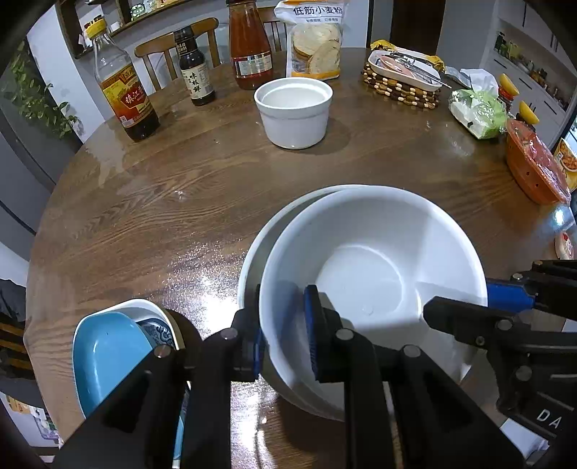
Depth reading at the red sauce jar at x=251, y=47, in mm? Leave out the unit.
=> 255
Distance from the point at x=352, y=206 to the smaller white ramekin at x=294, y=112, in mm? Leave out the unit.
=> 127
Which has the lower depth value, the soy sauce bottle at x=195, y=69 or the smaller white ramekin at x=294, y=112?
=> smaller white ramekin
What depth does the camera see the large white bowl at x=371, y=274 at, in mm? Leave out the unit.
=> 135
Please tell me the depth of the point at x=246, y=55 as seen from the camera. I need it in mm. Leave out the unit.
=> 264
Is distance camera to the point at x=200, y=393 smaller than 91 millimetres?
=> yes
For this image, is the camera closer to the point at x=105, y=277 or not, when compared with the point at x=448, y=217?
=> no
